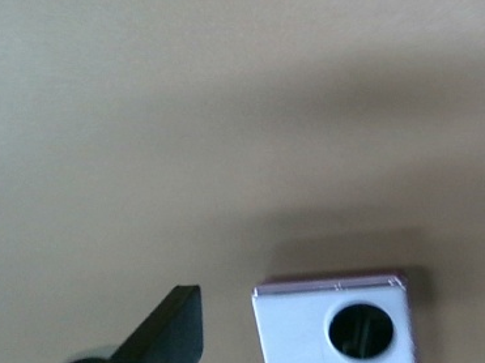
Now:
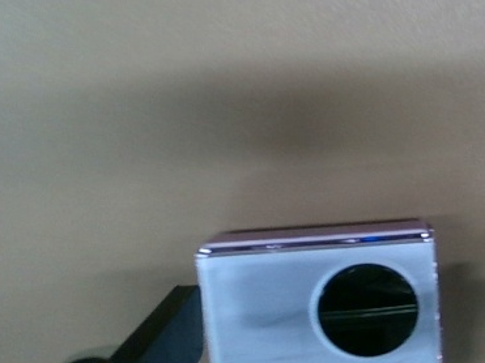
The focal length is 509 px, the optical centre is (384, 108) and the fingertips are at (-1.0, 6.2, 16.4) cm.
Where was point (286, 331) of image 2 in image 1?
[309, 345]
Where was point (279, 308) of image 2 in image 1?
[303, 331]
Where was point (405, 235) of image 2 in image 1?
[386, 284]
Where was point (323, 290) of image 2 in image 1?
[331, 320]
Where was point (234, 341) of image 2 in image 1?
[276, 353]
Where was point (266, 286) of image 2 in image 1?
[294, 318]
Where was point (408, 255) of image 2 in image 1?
[387, 297]
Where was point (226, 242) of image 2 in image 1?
[270, 285]
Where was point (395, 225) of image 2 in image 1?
[381, 275]
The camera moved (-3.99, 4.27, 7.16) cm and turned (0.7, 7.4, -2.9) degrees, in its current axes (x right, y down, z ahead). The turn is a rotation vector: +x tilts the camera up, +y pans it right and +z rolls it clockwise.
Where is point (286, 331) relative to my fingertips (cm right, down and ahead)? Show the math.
Same point in image 1: (309, 345)
Lens distortion: small
With the camera's turn undone = (309, 345) rotated by (-0.7, -7.4, 2.9) degrees = (227, 354)
Parallax in x = 227 - 286 = -59 px
Pixels from centre = 227 - 384 = -157 px
Depth = (focal length * move right - pixels from centre * move ahead) / parallax = (509 * (-3.99) - (-157) * 7.16) / (-59) = (-2030.91 - (-1124.12)) / (-59) = -906.79 / (-59) = 15.4 cm
Right of the camera = (x - centre x) * depth / focal length = (286 - 384) * 15.4 / 509 = -3.0 cm
Down from the camera = (y - centre y) * depth / focal length = (331 - 108) * 15.4 / 509 = 6.7 cm
From the fingertips = (right, down, depth) - fingertips = (-3.0, 6.7, 15.4) - (-1.0, 6.2, 16.4) = (-2.0, 0.5, -1.0) cm
Between the fingers? yes
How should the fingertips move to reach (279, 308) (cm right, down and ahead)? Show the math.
Same point in image 1: (303, 331)
Lens distortion: small
With the camera's turn undone = (303, 331) rotated by (-0.7, -7.4, 2.9) degrees = (221, 339)
Parallax in x = 221 - 279 = -58 px
Pixels from centre = 221 - 384 = -163 px
Depth = (focal length * move right - pixels from centre * move ahead) / parallax = (509 * (-3.99) - (-163) * 7.16) / (-58) = (-2030.91 - (-1167.08)) / (-58) = -863.83 / (-58) = 14.9 cm
Right of the camera = (x - centre x) * depth / focal length = (279 - 384) * 14.9 / 509 = -3.1 cm
Down from the camera = (y - centre y) * depth / focal length = (308 - 108) * 14.9 / 509 = 5.9 cm
From the fingertips = (right, down, depth) - fingertips = (-3.1, 5.9, 14.9) - (-1.0, 6.2, 16.4) = (-2.1, -0.3, -1.5) cm
Between the fingers? maybe
